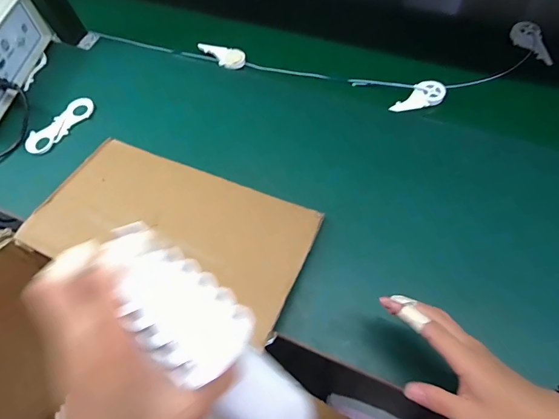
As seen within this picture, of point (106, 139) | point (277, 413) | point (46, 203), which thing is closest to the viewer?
point (277, 413)

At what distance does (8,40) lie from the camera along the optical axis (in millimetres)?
639

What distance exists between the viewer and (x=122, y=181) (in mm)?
553

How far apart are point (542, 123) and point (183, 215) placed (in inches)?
23.78

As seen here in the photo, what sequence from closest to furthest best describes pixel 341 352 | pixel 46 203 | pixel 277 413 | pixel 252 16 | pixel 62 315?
pixel 62 315
pixel 277 413
pixel 341 352
pixel 46 203
pixel 252 16

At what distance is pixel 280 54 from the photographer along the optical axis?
2.195ft

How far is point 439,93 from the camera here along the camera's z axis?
1.919 feet

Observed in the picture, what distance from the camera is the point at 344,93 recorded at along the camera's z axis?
615mm

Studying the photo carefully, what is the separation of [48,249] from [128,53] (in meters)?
0.409

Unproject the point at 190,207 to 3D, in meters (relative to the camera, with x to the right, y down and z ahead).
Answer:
(-0.128, -0.002, 0.523)

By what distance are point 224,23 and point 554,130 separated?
2.021 feet

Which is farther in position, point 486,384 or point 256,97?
point 256,97

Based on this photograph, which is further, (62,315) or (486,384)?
(486,384)

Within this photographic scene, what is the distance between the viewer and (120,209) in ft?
1.734

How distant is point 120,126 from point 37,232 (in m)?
0.224

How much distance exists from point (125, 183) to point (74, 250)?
13.96 inches

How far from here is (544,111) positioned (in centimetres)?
59.5

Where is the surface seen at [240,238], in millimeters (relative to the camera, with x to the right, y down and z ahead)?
(-52, 39, 491)

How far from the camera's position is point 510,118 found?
630mm

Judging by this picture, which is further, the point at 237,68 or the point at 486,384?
the point at 237,68

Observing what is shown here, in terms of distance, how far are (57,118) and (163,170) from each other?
0.239 metres

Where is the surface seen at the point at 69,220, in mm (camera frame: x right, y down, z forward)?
(-298, 15, 518)

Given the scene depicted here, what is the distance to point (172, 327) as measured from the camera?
19.9 centimetres
